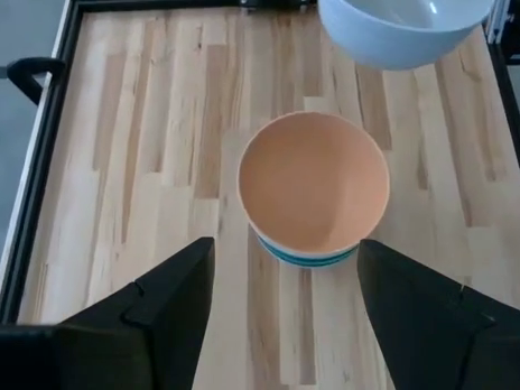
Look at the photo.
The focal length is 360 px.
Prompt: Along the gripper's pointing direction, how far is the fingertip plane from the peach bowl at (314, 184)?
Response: 27.6 cm

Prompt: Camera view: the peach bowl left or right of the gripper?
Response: right

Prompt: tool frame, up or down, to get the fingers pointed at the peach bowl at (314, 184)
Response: down

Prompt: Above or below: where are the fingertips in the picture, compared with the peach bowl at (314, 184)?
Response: below

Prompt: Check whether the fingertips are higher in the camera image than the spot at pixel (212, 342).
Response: yes

